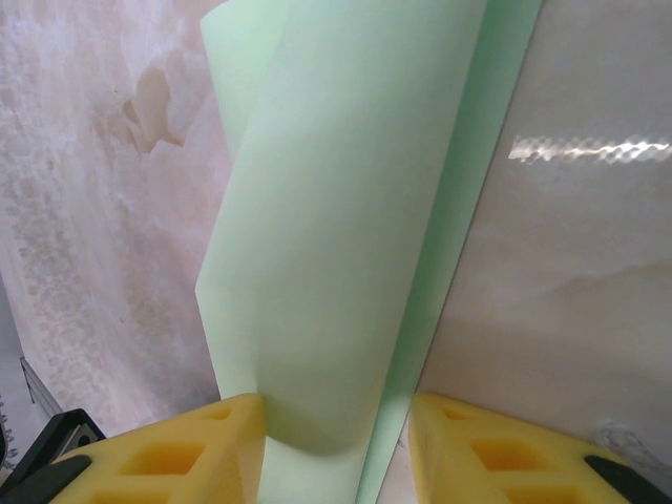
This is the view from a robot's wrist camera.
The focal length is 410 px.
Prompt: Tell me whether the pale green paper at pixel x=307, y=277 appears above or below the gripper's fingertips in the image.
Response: above

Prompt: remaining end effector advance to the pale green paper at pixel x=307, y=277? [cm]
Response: approx. 0.6 cm

